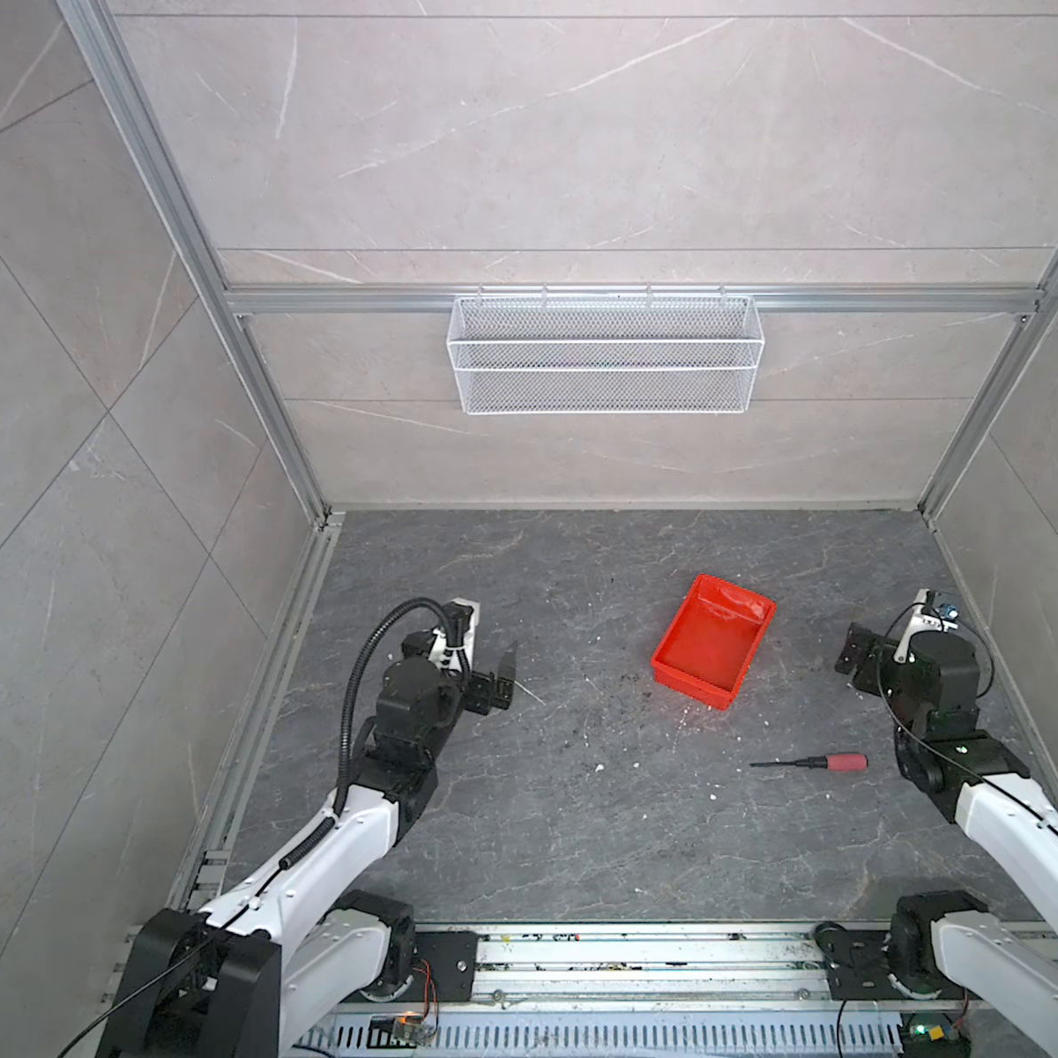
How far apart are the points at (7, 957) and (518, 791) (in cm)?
53.5
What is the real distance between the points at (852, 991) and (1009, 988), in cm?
23.7
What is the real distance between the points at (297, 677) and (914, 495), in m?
1.171
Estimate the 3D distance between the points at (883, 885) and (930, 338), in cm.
80.0
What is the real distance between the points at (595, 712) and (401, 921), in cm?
38.8
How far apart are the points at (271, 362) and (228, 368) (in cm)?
6.5
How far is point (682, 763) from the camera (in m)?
0.913
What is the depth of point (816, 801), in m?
0.880
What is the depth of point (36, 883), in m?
0.652
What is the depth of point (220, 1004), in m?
0.402
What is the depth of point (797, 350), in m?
1.018
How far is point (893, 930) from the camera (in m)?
0.688
